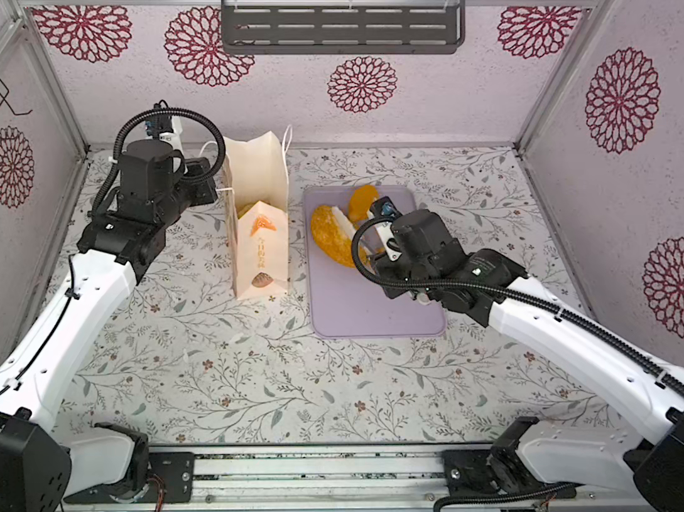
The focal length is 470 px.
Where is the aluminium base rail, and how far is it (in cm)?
(365, 477), 76.7 cm
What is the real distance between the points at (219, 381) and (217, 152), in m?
0.472
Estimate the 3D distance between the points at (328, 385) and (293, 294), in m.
0.191
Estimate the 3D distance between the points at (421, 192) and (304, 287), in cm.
39.3
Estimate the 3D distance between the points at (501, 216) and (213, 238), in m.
0.673
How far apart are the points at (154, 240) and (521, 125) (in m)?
1.071
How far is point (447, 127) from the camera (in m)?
1.261
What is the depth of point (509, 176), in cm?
117.5
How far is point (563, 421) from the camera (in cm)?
81.5
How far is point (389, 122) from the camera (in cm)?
124.3
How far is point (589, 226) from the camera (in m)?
1.035
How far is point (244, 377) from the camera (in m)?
0.861
